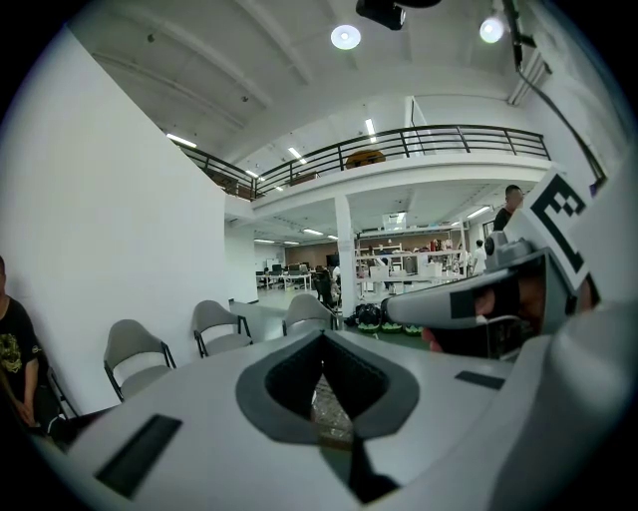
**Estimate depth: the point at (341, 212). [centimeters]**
273.2 cm

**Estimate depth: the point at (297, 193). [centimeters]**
306.1 cm

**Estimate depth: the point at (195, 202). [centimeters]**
125.5 cm

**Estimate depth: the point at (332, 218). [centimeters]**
485.9 cm

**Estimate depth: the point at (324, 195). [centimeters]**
286.9 cm

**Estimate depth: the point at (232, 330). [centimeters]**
152.4 cm

